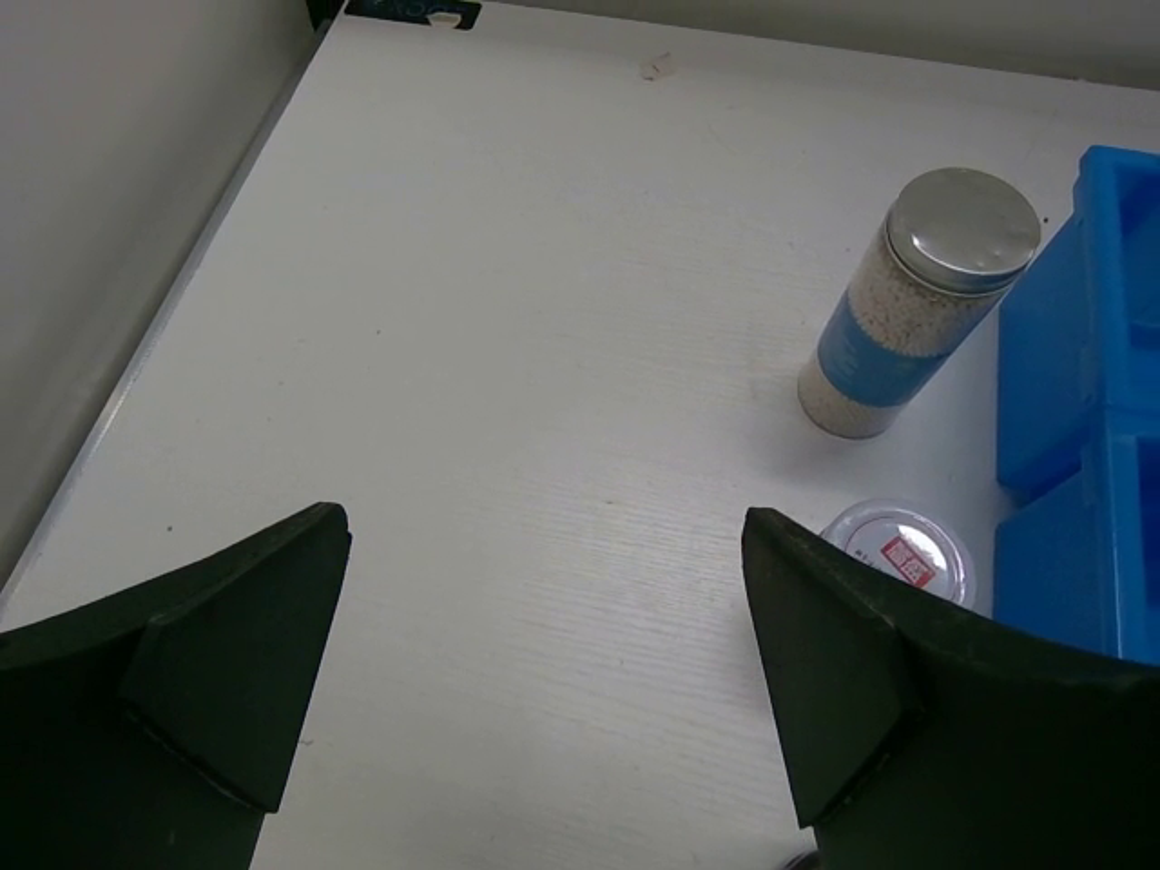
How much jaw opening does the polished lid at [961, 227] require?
5.6cm or so.
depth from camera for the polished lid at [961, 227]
Around 28.4cm.
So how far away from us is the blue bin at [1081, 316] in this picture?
33.4cm from the camera.
